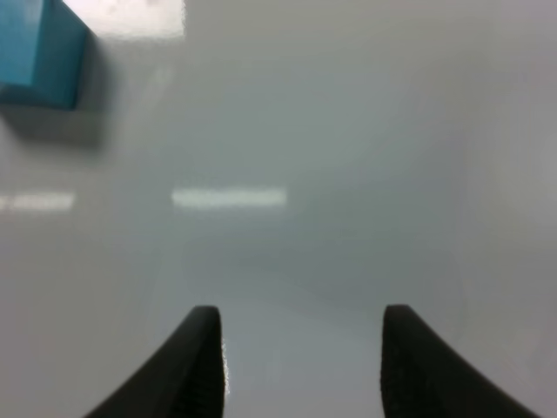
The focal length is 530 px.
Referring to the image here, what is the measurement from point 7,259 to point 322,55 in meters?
0.18

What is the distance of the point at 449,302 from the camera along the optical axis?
0.28m

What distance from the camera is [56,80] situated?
231 millimetres

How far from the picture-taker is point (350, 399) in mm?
274

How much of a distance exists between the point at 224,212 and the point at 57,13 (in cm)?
11.2

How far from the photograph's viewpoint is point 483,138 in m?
0.28

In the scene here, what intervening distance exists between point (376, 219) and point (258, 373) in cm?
9.8

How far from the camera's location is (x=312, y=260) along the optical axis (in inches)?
10.58

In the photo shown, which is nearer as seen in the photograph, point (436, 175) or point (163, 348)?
point (163, 348)

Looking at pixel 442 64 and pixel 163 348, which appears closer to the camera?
pixel 163 348

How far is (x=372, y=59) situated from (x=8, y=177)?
0.18 m

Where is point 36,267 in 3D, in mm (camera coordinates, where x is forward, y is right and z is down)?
(250, -114, 27)

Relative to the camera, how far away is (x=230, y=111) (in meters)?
0.26

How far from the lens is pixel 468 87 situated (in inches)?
10.91

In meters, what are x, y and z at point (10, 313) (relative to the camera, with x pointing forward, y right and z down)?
(0.249, -0.126, 0.048)

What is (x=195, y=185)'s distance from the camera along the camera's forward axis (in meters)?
0.26

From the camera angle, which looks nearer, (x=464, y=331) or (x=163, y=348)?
(x=163, y=348)

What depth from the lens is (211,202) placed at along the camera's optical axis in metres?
0.26

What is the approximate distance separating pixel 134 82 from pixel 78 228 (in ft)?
0.24

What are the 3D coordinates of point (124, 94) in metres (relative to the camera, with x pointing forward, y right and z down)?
(0.253, -0.074, -0.055)

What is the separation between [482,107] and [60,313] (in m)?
0.23
